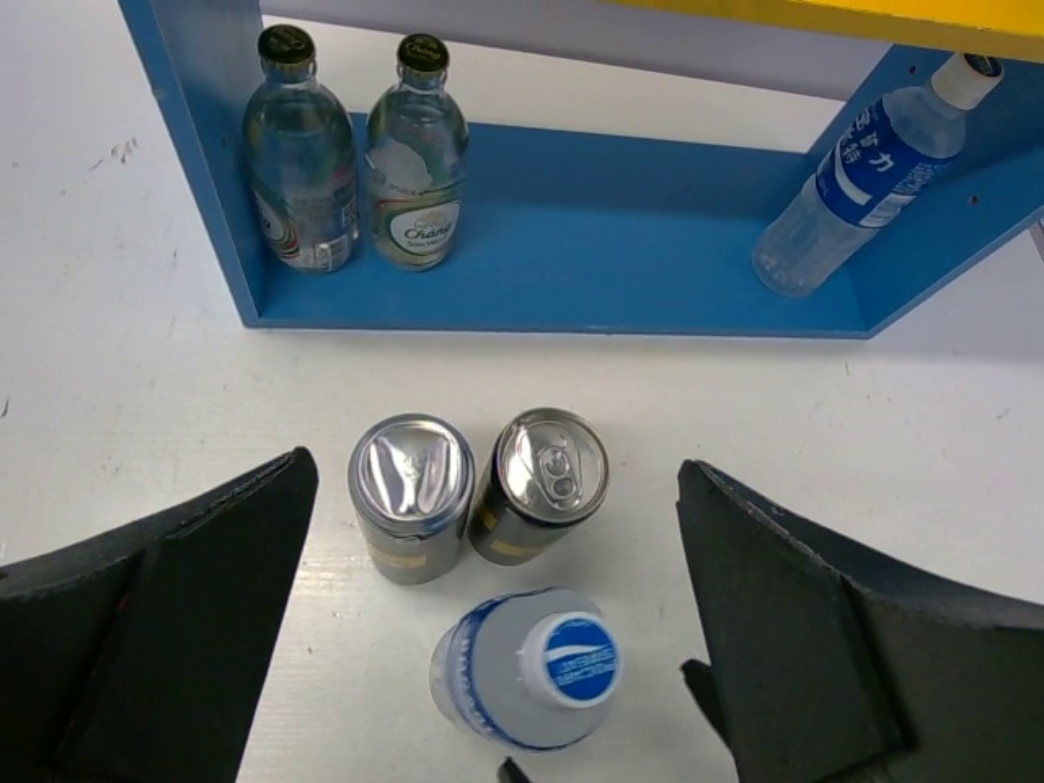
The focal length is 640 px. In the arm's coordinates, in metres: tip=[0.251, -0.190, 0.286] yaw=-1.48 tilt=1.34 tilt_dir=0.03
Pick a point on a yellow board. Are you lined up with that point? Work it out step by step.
Yellow board: at (1002, 28)
Where the gripper would land if lowered vertically: (407, 613)
Gap right in the image ≈ 0.221 m
Gap up in the image ≈ 0.222 m
Image right, in the arm's axes = (cos(yaw), sin(yaw)) = (cos(-1.48), sin(-1.48)) = (0.091, -0.996)
Image up, in the arm's axes = (-sin(yaw), cos(yaw)) = (0.996, 0.091)
Move = gap right × image right + gap up × image up = 0.221 × (0.091, -0.996) + 0.222 × (0.996, 0.091) = (0.241, -0.200) m
Goal = tip + move = (0.251, -0.190) + (0.241, -0.200) = (0.492, -0.390) m
Length of the move = √(0.241² + (-0.200)²) = 0.313 m
Lined up (within 0.02 m)? 0.313 ≥ 0.02, so no
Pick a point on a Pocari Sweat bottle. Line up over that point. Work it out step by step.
Pocari Sweat bottle: at (907, 137)
Where the gripper would land if lowered vertically: (407, 613)
Gap right in the image ≈ 0.273 m
Gap up in the image ≈ 0.270 m
Image right, in the arm's axes = (cos(yaw), sin(yaw)) = (cos(-1.48), sin(-1.48)) = (0.091, -0.996)
Image up, in the arm's axes = (-sin(yaw), cos(yaw)) = (0.996, 0.091)
Move = gap right × image right + gap up × image up = 0.273 × (0.091, -0.996) + 0.270 × (0.996, 0.091) = (0.294, -0.247) m
Goal = tip + move = (0.251, -0.190) + (0.294, -0.247) = (0.545, -0.437) m
Length of the move = √(0.294² + (-0.247)²) = 0.384 m
Lined up to begin with (within 0.02 m)? 0.384 ≥ 0.02, so no
